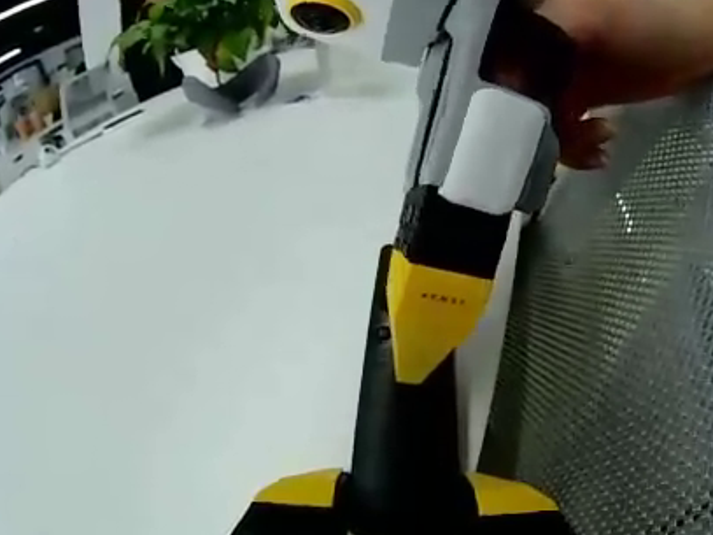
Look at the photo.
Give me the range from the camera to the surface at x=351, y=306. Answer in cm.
19.5 centimetres
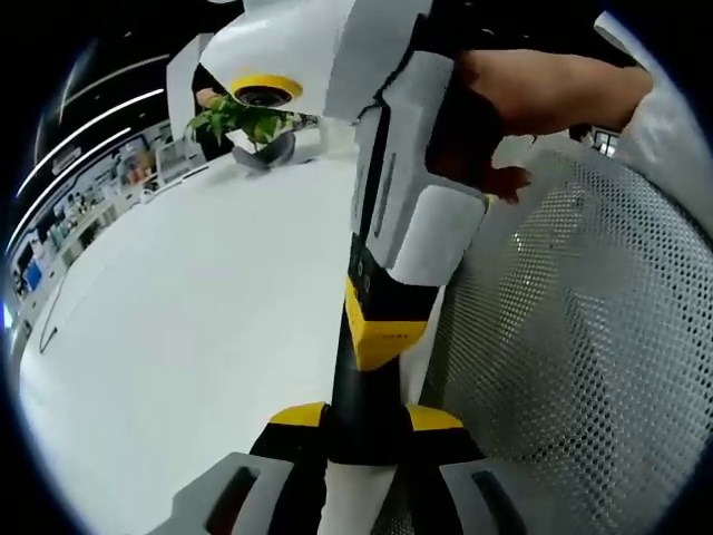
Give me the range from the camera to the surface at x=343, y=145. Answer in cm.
50.5 centimetres
